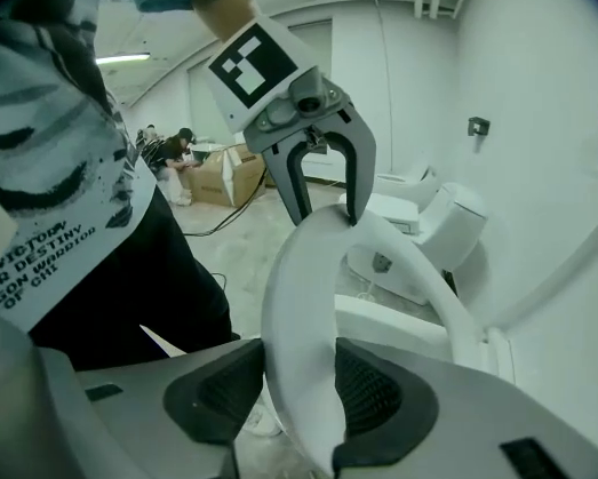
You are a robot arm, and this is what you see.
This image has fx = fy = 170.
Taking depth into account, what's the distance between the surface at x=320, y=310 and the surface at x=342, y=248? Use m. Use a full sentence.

In the real scene, the surface at x=320, y=310 and the surface at x=342, y=248 are separated by 0.059 meters, point to point.

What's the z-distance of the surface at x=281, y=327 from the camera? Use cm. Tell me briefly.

The depth of the surface at x=281, y=327 is 9.6 centimeters.

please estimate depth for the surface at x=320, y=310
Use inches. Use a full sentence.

In camera coordinates, the surface at x=320, y=310 has a depth of 4.3 inches.

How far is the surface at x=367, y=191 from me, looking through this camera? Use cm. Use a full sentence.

Seen from the camera, the surface at x=367, y=191 lies at a depth of 16.1 centimeters.

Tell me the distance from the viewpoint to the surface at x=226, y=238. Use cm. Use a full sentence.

Looking through the camera, the surface at x=226, y=238 is about 132.5 centimeters away.

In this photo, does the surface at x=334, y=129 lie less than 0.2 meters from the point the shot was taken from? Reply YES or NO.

YES

